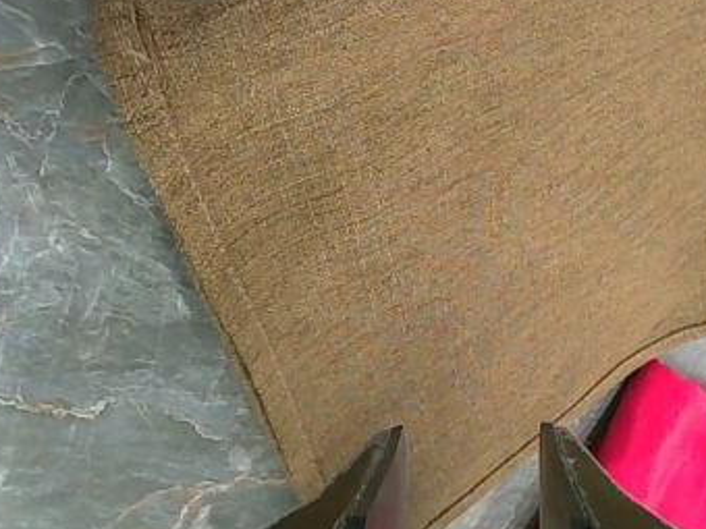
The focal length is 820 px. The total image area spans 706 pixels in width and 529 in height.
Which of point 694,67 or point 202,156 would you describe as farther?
point 694,67

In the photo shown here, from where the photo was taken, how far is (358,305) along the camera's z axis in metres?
0.242

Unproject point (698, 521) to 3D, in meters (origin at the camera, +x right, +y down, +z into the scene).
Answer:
(0.215, 0.160, 0.471)

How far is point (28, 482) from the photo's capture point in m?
0.210

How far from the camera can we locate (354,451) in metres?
0.274

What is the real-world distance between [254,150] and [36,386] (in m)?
0.075

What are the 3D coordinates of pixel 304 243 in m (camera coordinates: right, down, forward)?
(-0.012, -0.005, 0.218)

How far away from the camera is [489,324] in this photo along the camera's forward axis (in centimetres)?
28.6

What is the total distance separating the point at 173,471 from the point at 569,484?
15.5 cm

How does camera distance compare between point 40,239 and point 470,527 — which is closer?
point 40,239

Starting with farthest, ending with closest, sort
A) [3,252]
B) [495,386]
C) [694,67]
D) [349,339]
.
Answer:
[495,386] → [694,67] → [349,339] → [3,252]

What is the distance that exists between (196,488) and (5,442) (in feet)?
0.201

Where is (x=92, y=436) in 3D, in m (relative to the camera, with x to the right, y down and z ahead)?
(-0.065, 0.044, 0.215)

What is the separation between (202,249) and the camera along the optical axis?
0.200 meters

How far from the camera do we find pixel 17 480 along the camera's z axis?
0.682 ft

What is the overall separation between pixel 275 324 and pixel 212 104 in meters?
0.067

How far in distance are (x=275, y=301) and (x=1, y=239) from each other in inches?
2.69

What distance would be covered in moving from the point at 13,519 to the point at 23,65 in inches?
4.44

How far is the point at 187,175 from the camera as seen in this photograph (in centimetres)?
18.8

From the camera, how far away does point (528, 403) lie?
1.086 feet

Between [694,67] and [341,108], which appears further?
[694,67]

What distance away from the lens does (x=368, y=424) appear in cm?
27.2

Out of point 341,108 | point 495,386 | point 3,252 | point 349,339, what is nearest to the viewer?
point 3,252
